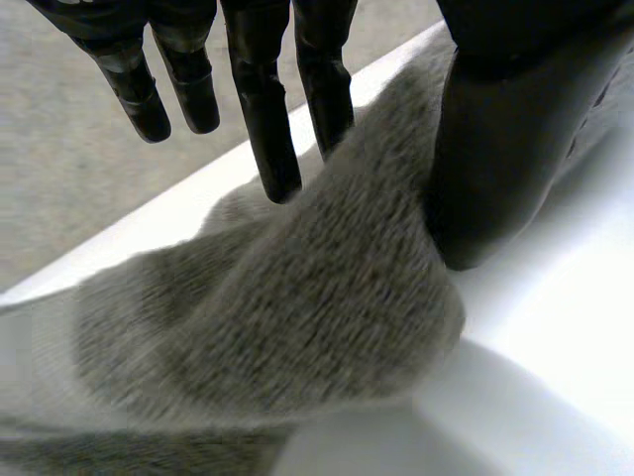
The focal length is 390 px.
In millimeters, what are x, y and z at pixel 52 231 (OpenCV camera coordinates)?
(-418, -15, 606)

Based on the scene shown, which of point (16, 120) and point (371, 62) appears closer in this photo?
point (16, 120)

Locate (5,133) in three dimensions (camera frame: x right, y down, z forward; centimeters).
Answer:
(-44.9, -15.5, 55.3)

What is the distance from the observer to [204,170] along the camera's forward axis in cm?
68.3

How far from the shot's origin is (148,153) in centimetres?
65.4

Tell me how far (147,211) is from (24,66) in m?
0.258

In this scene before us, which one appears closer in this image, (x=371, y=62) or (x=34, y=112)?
(x=34, y=112)

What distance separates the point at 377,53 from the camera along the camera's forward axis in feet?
2.775

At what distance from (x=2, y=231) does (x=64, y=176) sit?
119mm

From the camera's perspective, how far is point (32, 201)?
1.921ft

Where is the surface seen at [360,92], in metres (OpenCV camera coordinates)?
(0.073, -0.258, 0.674)

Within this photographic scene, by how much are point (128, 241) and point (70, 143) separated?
214 mm

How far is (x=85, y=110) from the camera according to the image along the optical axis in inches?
23.50

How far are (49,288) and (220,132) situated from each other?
37.3 cm

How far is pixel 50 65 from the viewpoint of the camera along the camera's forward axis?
1.849 feet

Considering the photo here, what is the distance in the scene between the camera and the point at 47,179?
589 millimetres

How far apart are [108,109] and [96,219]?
17.8 centimetres

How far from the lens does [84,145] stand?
605 millimetres

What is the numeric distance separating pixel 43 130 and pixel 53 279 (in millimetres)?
228

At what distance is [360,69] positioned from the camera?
2.719 feet
